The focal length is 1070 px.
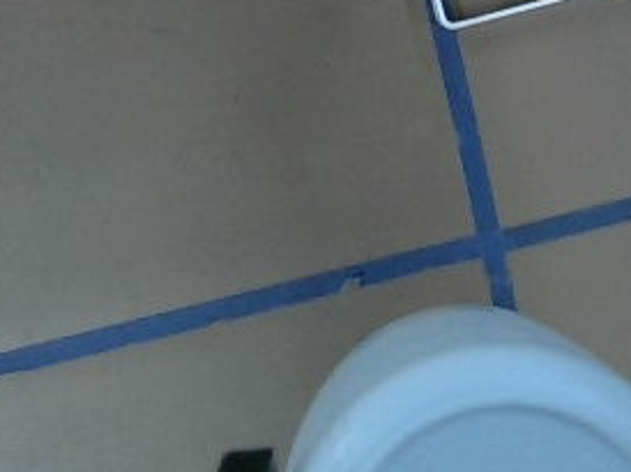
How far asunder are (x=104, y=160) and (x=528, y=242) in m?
0.175

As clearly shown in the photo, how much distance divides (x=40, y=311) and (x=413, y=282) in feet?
0.492

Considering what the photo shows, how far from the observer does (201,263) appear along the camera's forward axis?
1.450 ft

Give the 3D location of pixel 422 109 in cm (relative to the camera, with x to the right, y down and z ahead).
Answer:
(4.3, -5.1, 42.9)

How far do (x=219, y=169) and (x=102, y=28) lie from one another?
0.235 ft

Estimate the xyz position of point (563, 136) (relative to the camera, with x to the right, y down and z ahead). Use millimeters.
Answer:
(101, -40, 431)

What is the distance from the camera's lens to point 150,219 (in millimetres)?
438

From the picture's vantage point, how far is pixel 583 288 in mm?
445

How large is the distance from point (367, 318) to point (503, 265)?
6.0cm

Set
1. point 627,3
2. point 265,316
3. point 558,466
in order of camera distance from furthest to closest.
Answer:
point 265,316 → point 627,3 → point 558,466

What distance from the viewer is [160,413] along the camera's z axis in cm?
45.6

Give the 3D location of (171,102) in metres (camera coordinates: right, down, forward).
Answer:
(-0.057, -0.053, 0.428)

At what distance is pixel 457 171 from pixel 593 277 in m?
0.073

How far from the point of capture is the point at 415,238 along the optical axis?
17.34 inches

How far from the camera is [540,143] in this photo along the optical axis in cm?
43.2

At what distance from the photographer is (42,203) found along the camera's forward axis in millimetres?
436

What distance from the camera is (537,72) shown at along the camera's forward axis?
425 millimetres

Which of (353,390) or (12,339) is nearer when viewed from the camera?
(353,390)

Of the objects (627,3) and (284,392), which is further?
(284,392)

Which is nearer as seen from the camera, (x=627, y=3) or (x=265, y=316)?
(x=627, y=3)

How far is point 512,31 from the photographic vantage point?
42.2 centimetres

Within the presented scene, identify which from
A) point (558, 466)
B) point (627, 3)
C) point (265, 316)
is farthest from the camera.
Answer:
point (265, 316)

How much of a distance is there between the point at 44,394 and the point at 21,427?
16 millimetres
